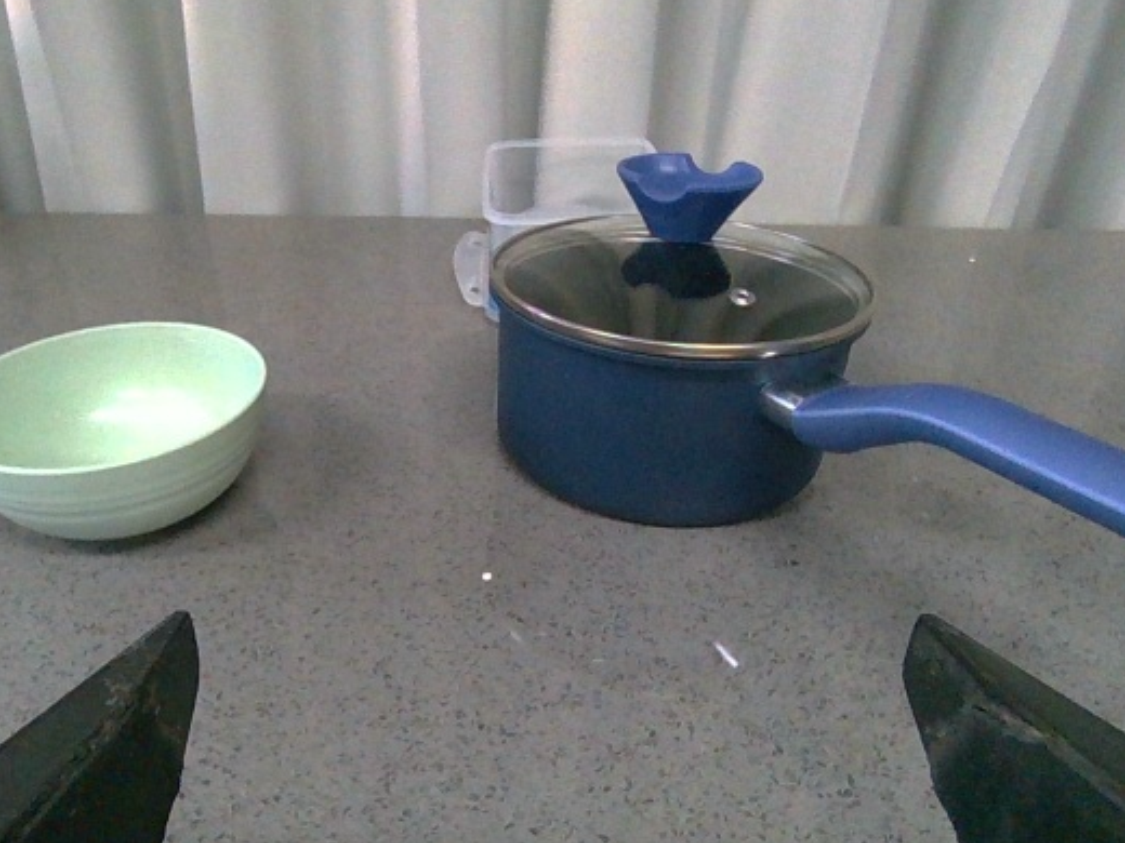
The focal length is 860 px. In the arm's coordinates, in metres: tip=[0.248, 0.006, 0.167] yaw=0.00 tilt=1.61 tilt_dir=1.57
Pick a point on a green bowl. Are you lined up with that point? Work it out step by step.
Green bowl: pixel (100, 424)
Going straight down, the gripper lands: below the image
Gap right in the image ≈ -0.193 m
Gap up in the image ≈ 0.302 m
Image right, in the arm's axes = (cos(yaw), sin(yaw)) = (cos(0.00), sin(0.00)) = (1.000, 0.000)
Image up, in the arm's axes = (-sin(yaw), cos(yaw)) = (0.000, 1.000)
Move = gap right × image right + gap up × image up = -0.193 × (1.000, 0.000) + 0.302 × (0.000, 1.000) = (-0.193, 0.302) m
New position = tip + move = (0.248, 0.006) + (-0.193, 0.302) = (0.055, 0.308) m
Length of the move = √((-0.193)² + 0.302²) = 0.358 m
Lined up (within 0.02 m)? 0.358 ≥ 0.02, so no
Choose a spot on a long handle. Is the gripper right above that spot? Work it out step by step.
Long handle: pixel (983, 444)
Going straight down, the gripper lands: below the image
Gap right in the image ≈ 0.150 m
Gap up in the image ≈ 0.156 m
Image right, in the arm's axes = (cos(yaw), sin(yaw)) = (cos(0.00), sin(0.00)) = (1.000, 0.000)
Image up, in the arm's axes = (-sin(yaw), cos(yaw)) = (0.000, 1.000)
Move = gap right × image right + gap up × image up = 0.150 × (1.000, 0.000) + 0.156 × (0.000, 1.000) = (0.150, 0.156) m
New position = tip + move = (0.248, 0.006) + (0.150, 0.156) = (0.398, 0.162) m
Length of the move = √(0.150² + 0.156²) = 0.216 m
Lined up (within 0.02 m)? 0.216 ≥ 0.02, so no
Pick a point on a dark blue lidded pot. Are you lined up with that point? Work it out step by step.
Dark blue lidded pot: pixel (678, 375)
Going straight down, the gripper lands: below the image
Gap right in the image ≈ 0.073 m
Gap up in the image ≈ 0.231 m
Image right, in the arm's axes = (cos(yaw), sin(yaw)) = (cos(0.00), sin(0.00)) = (1.000, 0.000)
Image up, in the arm's axes = (-sin(yaw), cos(yaw)) = (0.000, 1.000)
Move = gap right × image right + gap up × image up = 0.073 × (1.000, 0.000) + 0.231 × (0.000, 1.000) = (0.073, 0.231) m
New position = tip + move = (0.248, 0.006) + (0.073, 0.231) = (0.321, 0.237) m
Length of the move = √(0.073² + 0.231²) = 0.242 m
Lined up (within 0.02 m)? 0.242 ≥ 0.02, so no
